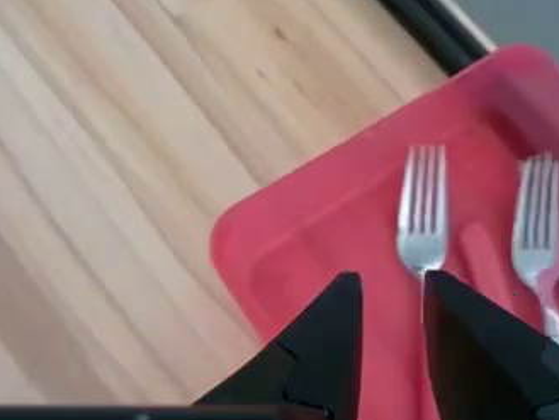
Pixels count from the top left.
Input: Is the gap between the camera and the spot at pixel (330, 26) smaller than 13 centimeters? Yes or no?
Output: no
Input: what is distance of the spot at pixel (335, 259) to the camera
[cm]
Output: 28.7 centimeters
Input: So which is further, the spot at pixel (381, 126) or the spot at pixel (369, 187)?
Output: the spot at pixel (369, 187)
